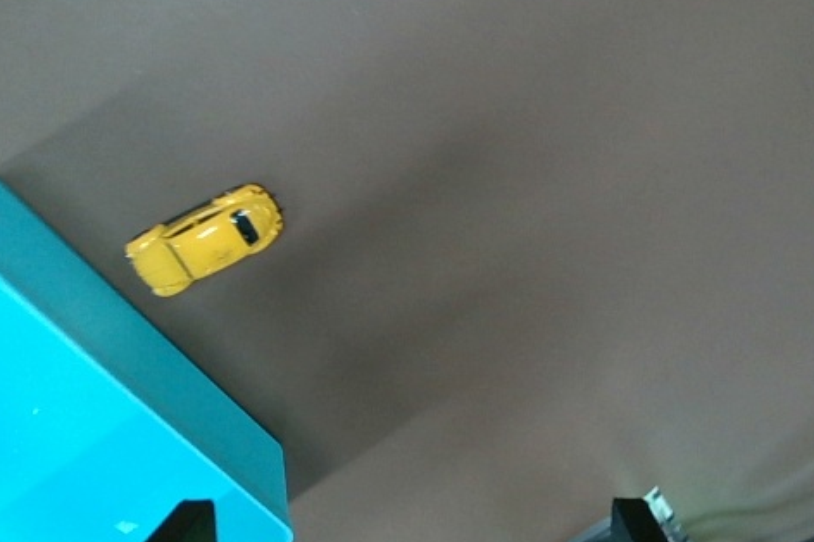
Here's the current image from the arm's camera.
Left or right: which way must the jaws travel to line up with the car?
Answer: left
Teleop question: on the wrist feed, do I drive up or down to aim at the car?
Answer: up
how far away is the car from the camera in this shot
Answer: 453 millimetres
